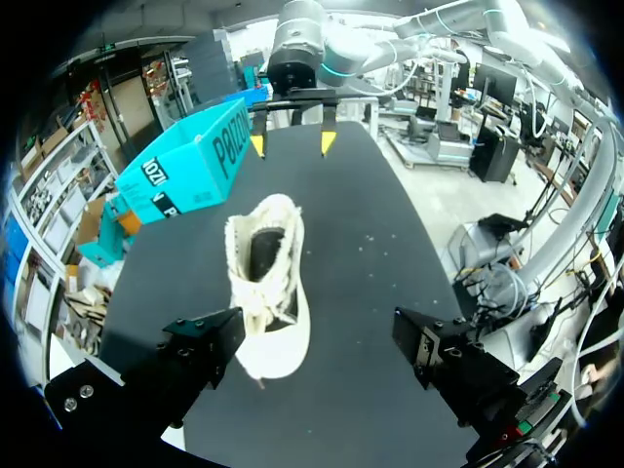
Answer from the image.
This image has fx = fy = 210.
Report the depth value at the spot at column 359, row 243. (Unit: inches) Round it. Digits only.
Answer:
12
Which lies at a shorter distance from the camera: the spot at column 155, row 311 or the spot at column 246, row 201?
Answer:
spot at column 155, row 311
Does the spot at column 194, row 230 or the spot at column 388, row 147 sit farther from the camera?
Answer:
spot at column 388, row 147
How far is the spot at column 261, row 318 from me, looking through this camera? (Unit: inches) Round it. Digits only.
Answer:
7
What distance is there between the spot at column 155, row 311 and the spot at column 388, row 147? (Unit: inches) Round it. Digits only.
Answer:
89
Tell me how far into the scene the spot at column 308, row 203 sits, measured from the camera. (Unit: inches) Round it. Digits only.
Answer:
15
